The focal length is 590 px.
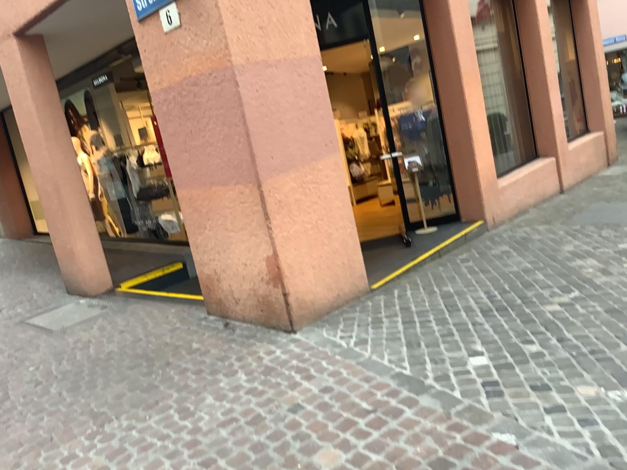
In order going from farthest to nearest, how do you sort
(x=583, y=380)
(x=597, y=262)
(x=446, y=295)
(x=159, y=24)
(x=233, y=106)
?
(x=597, y=262)
(x=446, y=295)
(x=159, y=24)
(x=233, y=106)
(x=583, y=380)

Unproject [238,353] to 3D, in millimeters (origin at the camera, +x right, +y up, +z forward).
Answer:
(-490, -775, 3853)

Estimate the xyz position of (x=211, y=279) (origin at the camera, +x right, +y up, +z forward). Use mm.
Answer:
(-786, -341, 4518)

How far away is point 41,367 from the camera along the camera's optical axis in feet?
13.9

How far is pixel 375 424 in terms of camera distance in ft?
8.79

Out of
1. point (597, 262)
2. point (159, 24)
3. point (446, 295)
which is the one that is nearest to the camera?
point (159, 24)

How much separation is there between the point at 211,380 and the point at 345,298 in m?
1.37

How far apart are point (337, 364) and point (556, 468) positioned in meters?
1.47

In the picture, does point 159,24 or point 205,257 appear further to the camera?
point 205,257

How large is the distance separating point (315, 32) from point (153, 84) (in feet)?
4.23

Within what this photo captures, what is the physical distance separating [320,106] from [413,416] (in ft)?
8.30

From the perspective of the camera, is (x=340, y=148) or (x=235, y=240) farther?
(x=340, y=148)

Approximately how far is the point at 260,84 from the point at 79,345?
7.98ft

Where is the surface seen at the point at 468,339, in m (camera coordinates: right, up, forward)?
(0.91, -0.62, 3.47)

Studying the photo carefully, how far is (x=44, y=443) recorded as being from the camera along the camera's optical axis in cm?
312

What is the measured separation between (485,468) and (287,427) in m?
0.97

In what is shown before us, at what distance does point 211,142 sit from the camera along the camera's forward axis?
4.06m

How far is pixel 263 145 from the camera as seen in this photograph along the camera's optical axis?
3951 mm

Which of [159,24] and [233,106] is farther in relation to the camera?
[159,24]

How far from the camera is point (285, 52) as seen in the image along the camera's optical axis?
4.16 meters

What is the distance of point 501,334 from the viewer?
3.48 meters

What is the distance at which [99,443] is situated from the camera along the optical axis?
3016 mm

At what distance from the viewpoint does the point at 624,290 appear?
400cm
